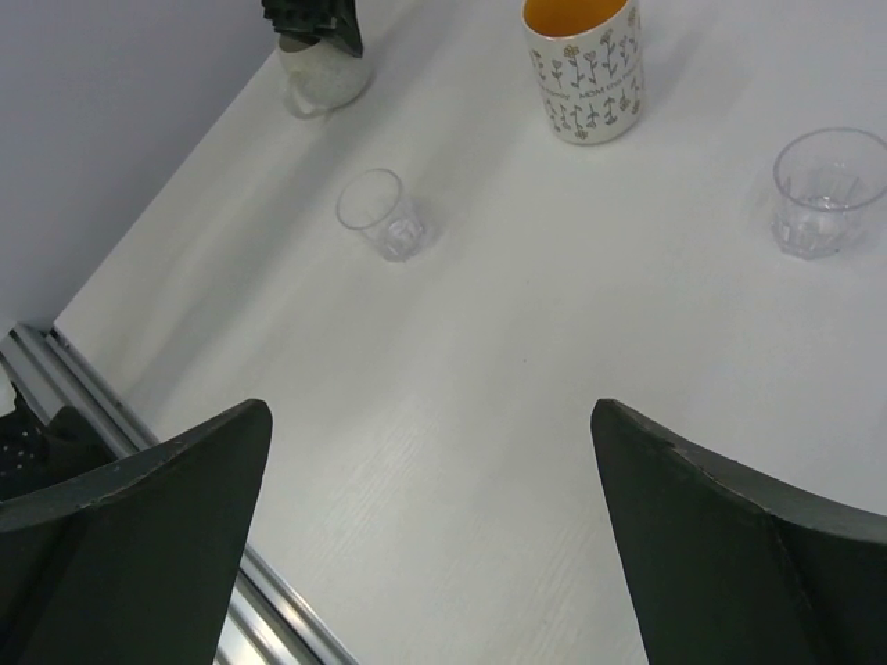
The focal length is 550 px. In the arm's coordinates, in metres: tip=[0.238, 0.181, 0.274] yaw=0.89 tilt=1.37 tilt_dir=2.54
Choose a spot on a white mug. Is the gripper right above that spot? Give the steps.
White mug: pixel (589, 72)
Where the gripper would land: (571, 537)
Error right in the picture ≈ 0.064 m
Error up in the picture ≈ 0.323 m
Picture right, in the arm's axes = (cos(yaw), sin(yaw)) = (cos(0.89), sin(0.89)) = (0.629, 0.777)
Picture up, in the arm's axes = (-sin(yaw), cos(yaw)) = (-0.777, 0.629)
Move = error right × picture right + error up × picture up = 0.064 × (0.629, 0.777) + 0.323 × (-0.777, 0.629) = (-0.211, 0.253) m
Goal = tip + move = (0.238, 0.181) + (-0.211, 0.253) = (0.027, 0.434) m
Distance to move = √((-0.211)² + 0.253²) = 0.329 m
Lined up (within 0.02 m)? 0.329 ≥ 0.02, so no
